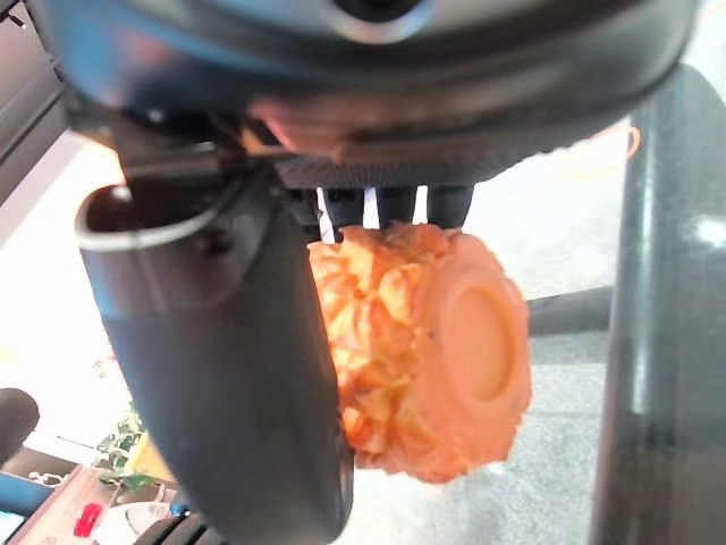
From this vantage point, how far off is the point at (x=306, y=476)? Tell me briefly.
Answer: Its depth is about 2.6 inches.
The point at (x=289, y=428) vs the point at (x=617, y=527): is the first one nearer the camera? (Y/N)
Answer: Y
What's the z-distance of the point at (x=70, y=87) from the camera? Tell me briefly.
Answer: Close to 1.8 inches.
